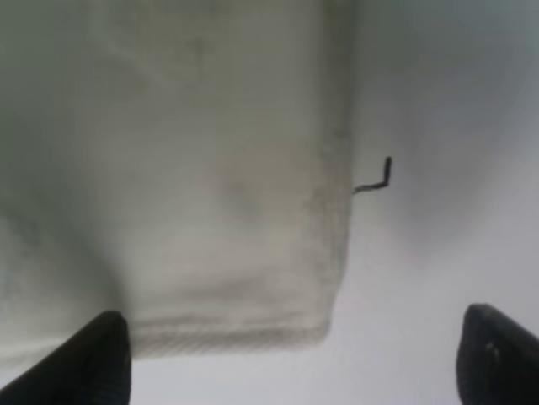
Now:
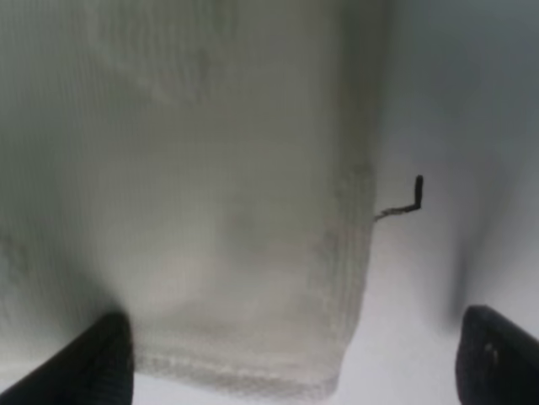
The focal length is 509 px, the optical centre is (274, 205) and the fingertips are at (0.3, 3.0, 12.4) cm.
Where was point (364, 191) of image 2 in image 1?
[344, 154]
